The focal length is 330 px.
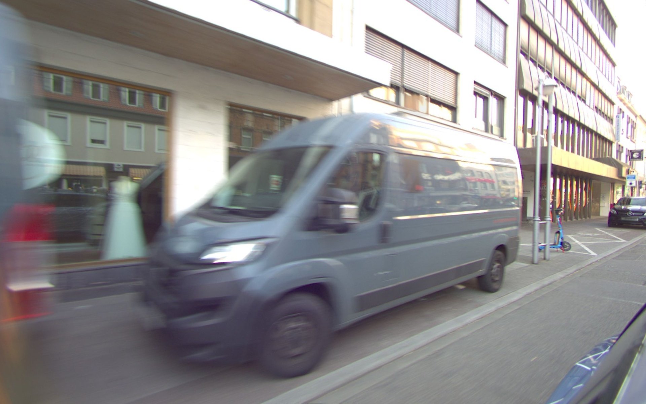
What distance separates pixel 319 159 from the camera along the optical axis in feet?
10.2

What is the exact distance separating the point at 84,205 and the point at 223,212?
78.8ft

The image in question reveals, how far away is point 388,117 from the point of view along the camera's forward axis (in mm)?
3577

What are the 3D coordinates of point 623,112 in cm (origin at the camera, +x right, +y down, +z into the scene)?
(2787, -753, 3056)

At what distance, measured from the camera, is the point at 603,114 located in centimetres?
2709

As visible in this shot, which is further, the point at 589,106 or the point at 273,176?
the point at 589,106

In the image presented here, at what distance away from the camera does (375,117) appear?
3.44 metres

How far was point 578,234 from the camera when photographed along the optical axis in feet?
45.9

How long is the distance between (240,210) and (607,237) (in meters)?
15.8

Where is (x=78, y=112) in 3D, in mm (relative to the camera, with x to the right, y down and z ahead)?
(-6681, -2300, 9293)

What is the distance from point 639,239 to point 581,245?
4.62 m

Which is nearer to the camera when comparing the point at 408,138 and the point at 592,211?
the point at 408,138

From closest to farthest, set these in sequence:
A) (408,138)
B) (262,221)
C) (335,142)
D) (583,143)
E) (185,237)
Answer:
(262,221) < (185,237) < (335,142) < (408,138) < (583,143)

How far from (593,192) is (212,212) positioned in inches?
1245

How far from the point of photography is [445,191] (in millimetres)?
4207

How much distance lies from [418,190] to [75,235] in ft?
35.5

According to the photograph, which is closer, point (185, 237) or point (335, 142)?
point (185, 237)

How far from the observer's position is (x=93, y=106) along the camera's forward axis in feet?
31.2

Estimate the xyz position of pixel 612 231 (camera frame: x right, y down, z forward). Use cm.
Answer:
(1361, 146, 1549)

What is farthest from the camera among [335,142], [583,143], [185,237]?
[583,143]

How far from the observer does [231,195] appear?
360 cm

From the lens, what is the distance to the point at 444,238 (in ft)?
13.7

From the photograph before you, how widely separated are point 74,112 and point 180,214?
809cm
